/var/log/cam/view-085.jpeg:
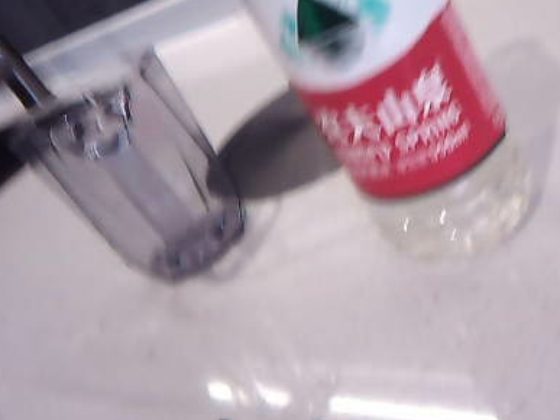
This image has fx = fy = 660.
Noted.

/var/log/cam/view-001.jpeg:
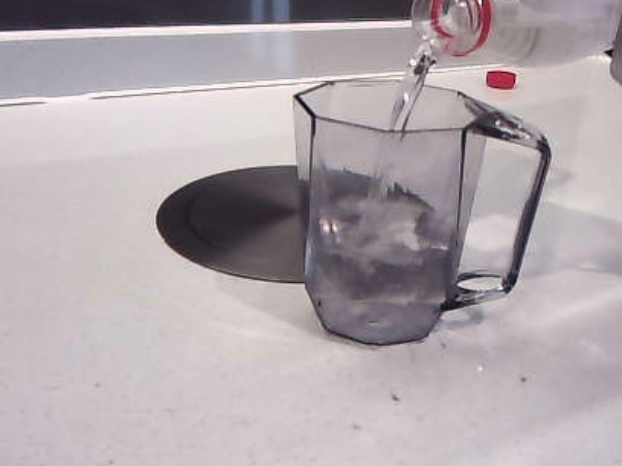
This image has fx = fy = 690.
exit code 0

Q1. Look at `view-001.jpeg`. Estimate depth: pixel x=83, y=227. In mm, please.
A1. Roughly 412 mm from the viewpoint.

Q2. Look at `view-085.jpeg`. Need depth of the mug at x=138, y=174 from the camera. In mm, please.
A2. It's 320 mm away.

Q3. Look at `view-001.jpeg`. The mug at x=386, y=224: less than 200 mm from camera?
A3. no

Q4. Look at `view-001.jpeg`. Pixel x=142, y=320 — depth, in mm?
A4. Around 324 mm.

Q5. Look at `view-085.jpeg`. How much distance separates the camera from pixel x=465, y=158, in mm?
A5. It's 225 mm away.

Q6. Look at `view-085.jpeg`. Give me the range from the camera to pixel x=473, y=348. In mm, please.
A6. 221 mm.

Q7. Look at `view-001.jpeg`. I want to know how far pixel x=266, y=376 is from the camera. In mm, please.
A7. Somewhere near 287 mm.

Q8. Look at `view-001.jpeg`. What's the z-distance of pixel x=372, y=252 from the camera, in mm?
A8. The depth is 288 mm.

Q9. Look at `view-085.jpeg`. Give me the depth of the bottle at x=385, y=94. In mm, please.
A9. The depth is 215 mm.

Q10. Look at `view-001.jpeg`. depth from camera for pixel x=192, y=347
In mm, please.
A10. The camera is 305 mm from pixel x=192, y=347.

